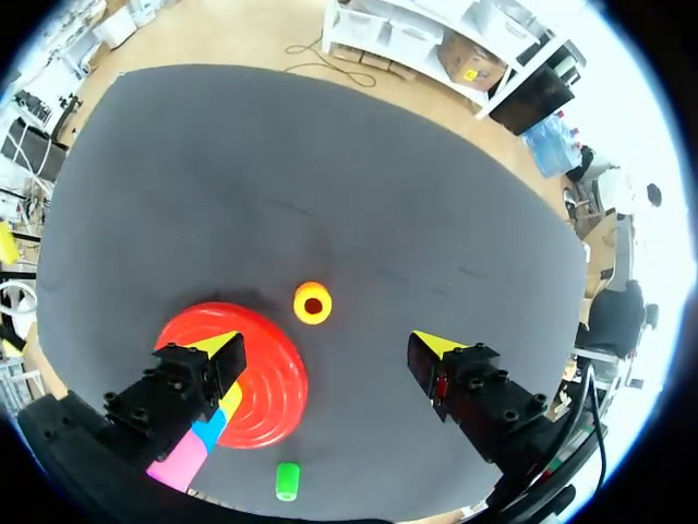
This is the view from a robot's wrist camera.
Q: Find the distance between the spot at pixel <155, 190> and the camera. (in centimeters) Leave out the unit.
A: 21
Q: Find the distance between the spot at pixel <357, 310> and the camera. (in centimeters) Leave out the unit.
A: 22
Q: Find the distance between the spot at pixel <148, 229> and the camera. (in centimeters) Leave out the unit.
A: 20
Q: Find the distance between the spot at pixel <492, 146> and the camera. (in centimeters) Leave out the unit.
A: 108
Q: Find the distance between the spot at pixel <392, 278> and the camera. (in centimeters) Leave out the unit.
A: 23
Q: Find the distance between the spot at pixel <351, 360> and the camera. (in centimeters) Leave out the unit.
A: 22
